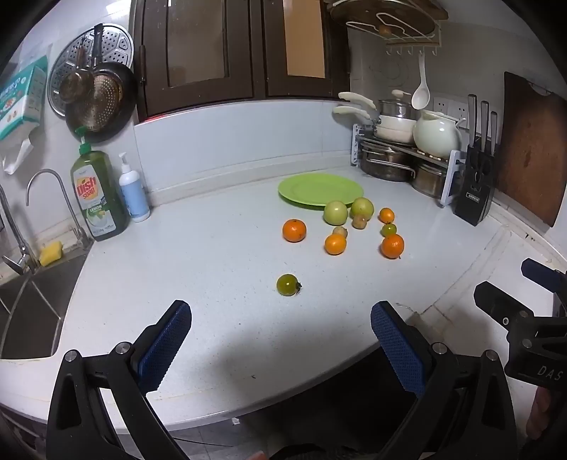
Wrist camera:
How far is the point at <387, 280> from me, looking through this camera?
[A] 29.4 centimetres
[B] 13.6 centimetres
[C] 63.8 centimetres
[A] 29.4 centimetres
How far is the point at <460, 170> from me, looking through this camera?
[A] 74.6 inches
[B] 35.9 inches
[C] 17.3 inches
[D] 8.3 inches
[C] 17.3 inches
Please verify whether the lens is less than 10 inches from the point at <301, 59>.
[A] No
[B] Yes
[A] No
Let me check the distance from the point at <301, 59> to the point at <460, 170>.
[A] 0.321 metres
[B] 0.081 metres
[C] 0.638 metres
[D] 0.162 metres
[C] 0.638 metres
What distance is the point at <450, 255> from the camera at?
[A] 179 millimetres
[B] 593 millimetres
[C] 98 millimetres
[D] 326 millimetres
[D] 326 millimetres
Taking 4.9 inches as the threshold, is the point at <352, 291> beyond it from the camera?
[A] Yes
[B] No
[A] Yes
